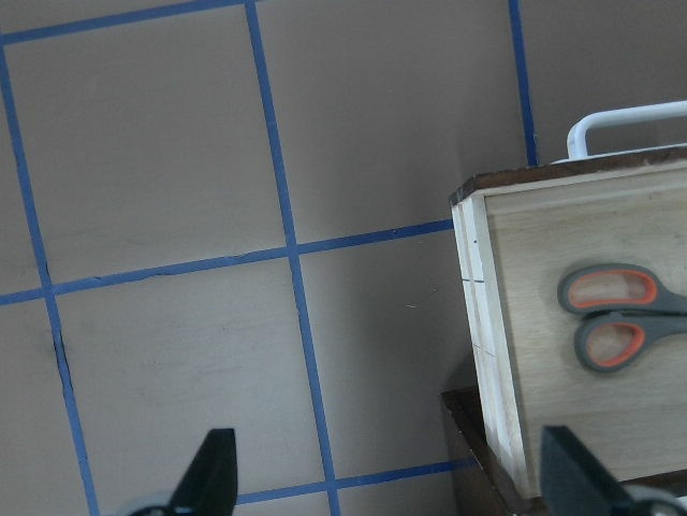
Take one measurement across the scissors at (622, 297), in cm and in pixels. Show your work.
True size ~ 6.8 cm
Endpoints: (611, 263), (640, 353)
Size in pixels = sqrt((640 - 611)**2 + (353 - 263)**2) = 95 px
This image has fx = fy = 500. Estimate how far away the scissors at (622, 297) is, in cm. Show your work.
Distance from the camera = focal length * true size / size in pixels = 500 * 6.8 / 95 = 35.8 cm
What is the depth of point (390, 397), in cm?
49.4
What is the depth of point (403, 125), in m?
0.475
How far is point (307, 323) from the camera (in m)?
0.488
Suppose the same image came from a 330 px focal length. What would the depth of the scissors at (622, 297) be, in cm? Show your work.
Distance from the camera = focal length * true size / size in pixels = 330 * 6.8 / 95 = 23.6 cm
